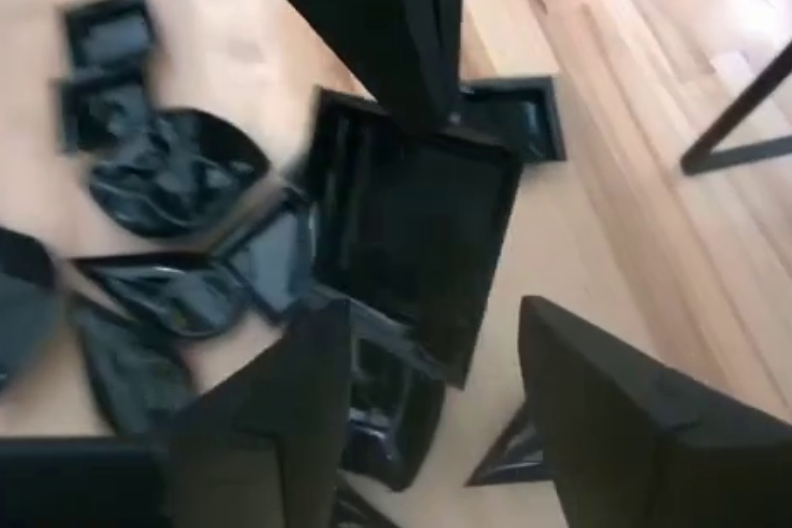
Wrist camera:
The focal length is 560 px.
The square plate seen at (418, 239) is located 0.03 m from the end effector's fingertips.
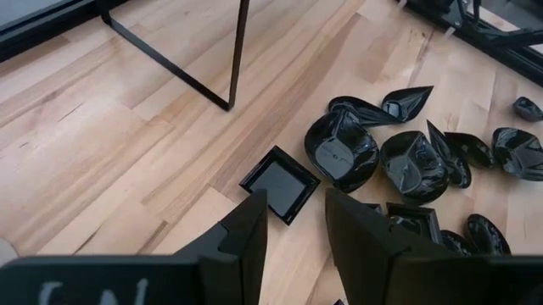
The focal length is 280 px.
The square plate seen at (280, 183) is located 0.17 m from the end effector's fingertips.
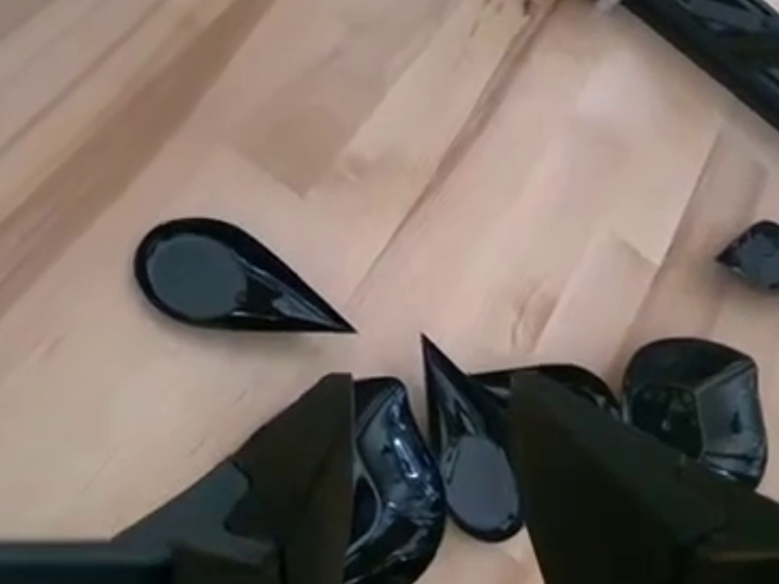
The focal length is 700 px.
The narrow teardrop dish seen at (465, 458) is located 0.21 m from the end effector's fingertips.
